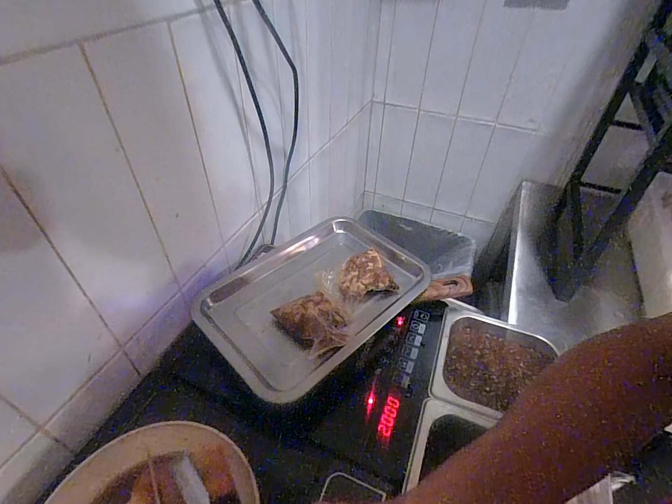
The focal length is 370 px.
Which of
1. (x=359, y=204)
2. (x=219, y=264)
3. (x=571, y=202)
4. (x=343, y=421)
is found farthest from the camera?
(x=359, y=204)

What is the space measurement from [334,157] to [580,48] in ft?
2.009

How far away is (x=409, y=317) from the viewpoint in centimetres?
56.2

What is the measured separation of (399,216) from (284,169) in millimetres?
597

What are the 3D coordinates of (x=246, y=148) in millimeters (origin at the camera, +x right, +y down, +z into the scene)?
(-136, -157, 559)

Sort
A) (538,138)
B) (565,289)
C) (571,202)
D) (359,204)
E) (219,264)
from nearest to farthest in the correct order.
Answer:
(219,264), (565,289), (571,202), (538,138), (359,204)

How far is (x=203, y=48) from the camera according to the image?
1.434 feet

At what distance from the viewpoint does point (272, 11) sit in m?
0.543

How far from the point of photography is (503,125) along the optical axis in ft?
3.002

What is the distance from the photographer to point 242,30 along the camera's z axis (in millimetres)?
478

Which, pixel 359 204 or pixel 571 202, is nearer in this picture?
pixel 571 202

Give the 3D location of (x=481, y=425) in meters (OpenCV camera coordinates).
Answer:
(0.173, 0.206, 0.435)

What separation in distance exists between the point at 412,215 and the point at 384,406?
804mm

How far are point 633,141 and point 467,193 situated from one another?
15.67 inches

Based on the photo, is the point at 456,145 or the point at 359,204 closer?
the point at 456,145

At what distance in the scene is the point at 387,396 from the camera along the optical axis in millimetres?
471

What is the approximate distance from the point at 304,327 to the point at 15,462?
0.313 metres

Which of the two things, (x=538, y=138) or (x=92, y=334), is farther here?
(x=538, y=138)

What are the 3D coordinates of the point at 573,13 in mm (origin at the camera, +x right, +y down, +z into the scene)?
(495, -497, 766)

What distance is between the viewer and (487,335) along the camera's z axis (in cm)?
55.9

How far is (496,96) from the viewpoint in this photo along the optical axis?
89.8 cm

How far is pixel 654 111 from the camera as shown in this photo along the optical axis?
0.682 meters

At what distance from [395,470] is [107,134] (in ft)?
1.502
